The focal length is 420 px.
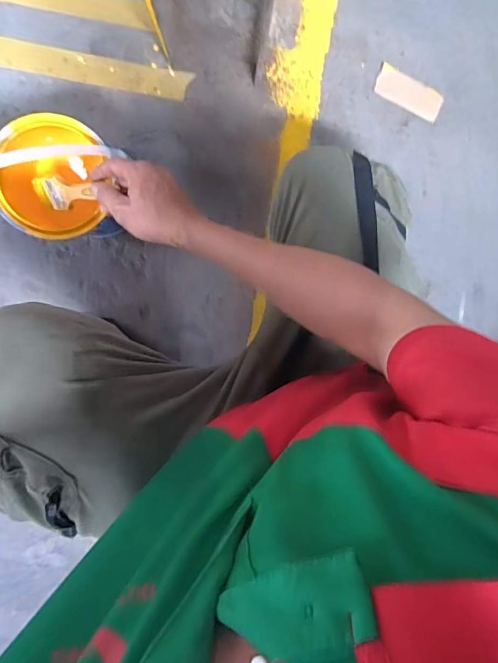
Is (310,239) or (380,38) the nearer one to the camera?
(310,239)

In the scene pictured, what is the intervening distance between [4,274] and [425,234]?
768 mm

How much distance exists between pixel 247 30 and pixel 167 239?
357 mm

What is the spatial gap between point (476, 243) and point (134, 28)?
29.09 inches

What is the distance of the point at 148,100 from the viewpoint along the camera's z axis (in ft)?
2.342

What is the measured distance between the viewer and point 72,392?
368 mm

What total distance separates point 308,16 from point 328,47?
6.1 cm

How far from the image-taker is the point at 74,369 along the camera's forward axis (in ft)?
1.207

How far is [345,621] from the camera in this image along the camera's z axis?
163 millimetres

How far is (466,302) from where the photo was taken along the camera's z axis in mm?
825

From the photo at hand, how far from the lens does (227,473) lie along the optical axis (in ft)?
1.041

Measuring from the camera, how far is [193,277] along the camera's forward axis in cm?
78.2

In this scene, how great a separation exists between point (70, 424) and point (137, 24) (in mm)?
660

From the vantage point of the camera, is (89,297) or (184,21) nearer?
(184,21)

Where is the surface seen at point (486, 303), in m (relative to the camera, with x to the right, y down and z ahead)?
(0.488, -0.061, 0.823)

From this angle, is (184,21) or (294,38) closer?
(184,21)

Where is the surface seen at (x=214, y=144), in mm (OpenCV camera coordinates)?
(-59, -337, 724)

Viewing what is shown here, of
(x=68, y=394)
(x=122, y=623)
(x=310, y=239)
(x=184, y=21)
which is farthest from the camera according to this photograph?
(x=184, y=21)

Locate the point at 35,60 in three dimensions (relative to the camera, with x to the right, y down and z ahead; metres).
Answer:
(-0.356, -0.461, 0.699)

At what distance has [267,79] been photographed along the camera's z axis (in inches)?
27.56

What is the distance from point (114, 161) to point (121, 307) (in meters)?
0.347

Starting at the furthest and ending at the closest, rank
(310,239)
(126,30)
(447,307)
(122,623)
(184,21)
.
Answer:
1. (447,307)
2. (126,30)
3. (184,21)
4. (310,239)
5. (122,623)

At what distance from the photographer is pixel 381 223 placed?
0.516m
